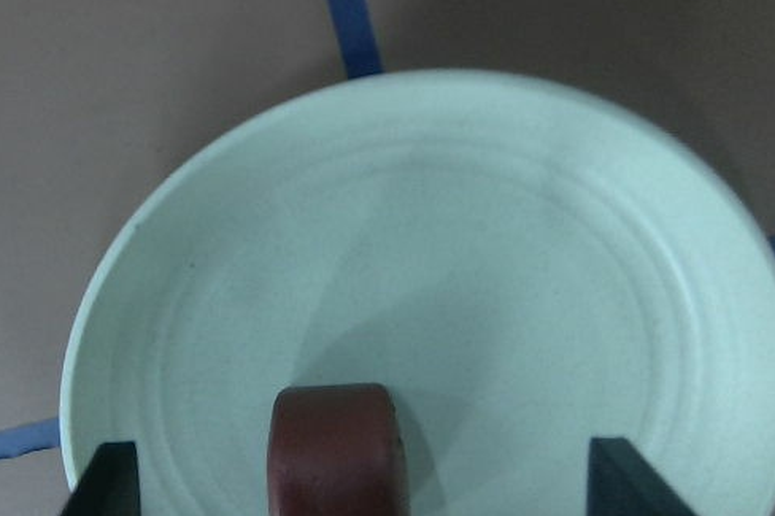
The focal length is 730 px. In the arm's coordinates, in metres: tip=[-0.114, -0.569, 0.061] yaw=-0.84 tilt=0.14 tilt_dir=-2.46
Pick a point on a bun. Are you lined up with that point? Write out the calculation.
Bun: at (334, 477)
Spot straight below the gripper: (344, 340)
Gap right in the picture ≈ -0.004 m
Gap up in the picture ≈ -0.021 m
Picture right, in the arm's axes = (cos(yaw), sin(yaw)) = (cos(-0.84), sin(-0.84)) = (0.667, -0.745)
Picture up, in the arm's axes = (-sin(yaw), cos(yaw)) = (0.745, 0.667)
Move = gap right · picture right + gap up · picture up = -0.004 · (0.667, -0.745) + (-0.021) · (0.745, 0.667) = (-0.018, -0.011) m
Goal = tip + move = (-0.114, -0.569) + (-0.018, -0.011) = (-0.132, -0.580) m
Length of the move = √((-0.018)² + (-0.011)²) = 0.021 m
Lined up (within 0.02 m)? 0.021 ≥ 0.02, so no
